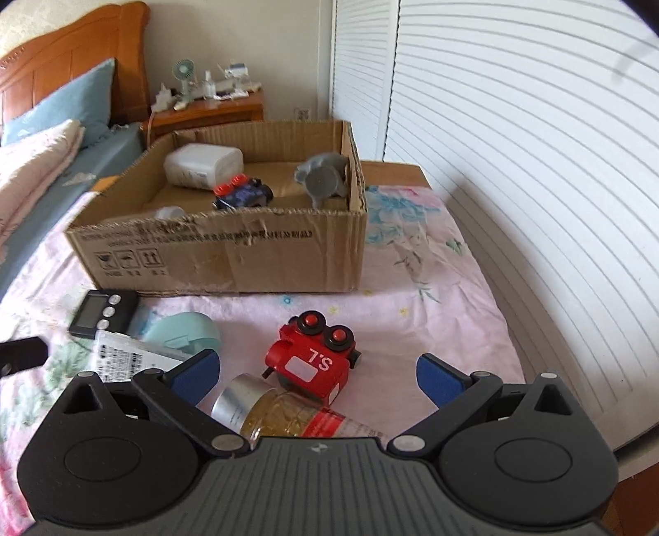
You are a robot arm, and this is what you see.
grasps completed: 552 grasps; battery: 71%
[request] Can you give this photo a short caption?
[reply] Gripper facing toys and a box on a bed
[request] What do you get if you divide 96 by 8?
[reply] 12
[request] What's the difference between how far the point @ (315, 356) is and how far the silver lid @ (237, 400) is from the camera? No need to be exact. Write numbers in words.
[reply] Three centimetres.
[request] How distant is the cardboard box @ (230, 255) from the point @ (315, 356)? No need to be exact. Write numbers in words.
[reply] Ten centimetres.
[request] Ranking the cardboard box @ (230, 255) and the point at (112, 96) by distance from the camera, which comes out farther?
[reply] The point at (112, 96).
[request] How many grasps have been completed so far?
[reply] 552 grasps
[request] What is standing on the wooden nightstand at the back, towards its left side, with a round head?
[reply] A small fan
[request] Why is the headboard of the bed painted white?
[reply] It isn't white; it's brown wood.
